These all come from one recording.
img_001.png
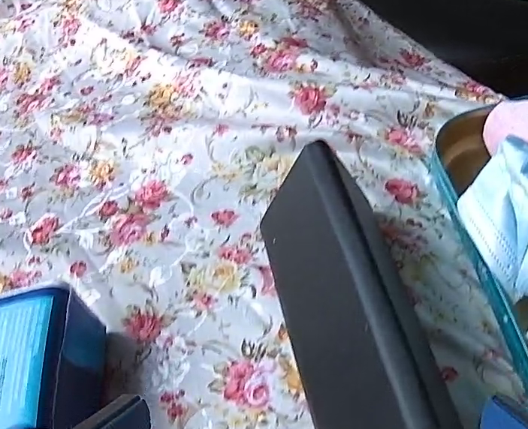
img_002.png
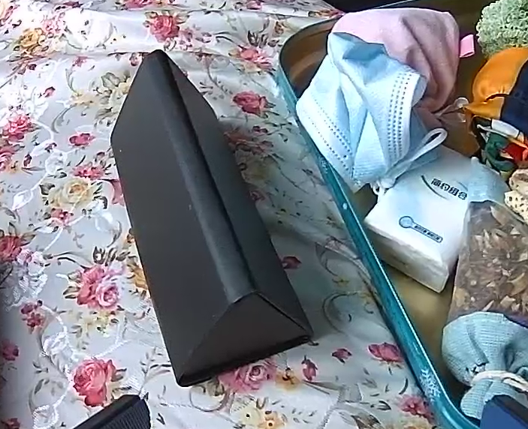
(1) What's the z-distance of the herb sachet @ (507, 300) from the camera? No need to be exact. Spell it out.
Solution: twenty-two centimetres
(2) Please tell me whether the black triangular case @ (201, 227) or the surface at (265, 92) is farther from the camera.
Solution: the surface at (265, 92)
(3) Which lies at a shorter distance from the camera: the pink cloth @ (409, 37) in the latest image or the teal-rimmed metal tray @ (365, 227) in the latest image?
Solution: the teal-rimmed metal tray
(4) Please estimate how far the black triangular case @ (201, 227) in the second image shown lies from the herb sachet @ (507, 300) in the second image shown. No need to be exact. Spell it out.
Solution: thirteen centimetres
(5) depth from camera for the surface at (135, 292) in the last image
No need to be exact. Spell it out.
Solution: twenty-seven centimetres
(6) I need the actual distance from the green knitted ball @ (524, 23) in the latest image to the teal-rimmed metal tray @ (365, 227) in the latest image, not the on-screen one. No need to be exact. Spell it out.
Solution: seventeen centimetres
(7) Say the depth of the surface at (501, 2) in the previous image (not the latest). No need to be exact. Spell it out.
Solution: sixty-one centimetres
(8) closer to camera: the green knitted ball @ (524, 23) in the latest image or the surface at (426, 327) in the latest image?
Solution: the surface at (426, 327) in the latest image
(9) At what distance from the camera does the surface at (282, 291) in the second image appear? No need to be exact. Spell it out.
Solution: twenty-three centimetres
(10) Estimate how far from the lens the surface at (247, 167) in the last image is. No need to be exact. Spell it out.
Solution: thirty-two centimetres
